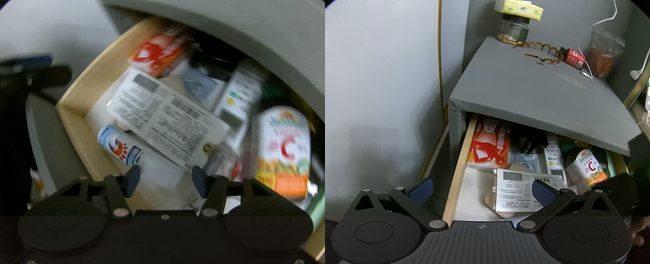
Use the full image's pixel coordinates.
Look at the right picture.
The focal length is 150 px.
From the camera's viewpoint, the closer of the surface at (482, 241) and the surface at (405, 102) is the surface at (482, 241).
The surface at (402, 36) is more remote from the camera than the surface at (411, 195) by 10.1 centimeters.
Measured from the camera, the farther of the surface at (494, 229) and the surface at (427, 37) is the surface at (427, 37).
The surface at (402, 36) lies at a distance from the surface at (427, 37) of about 10.3 centimeters.
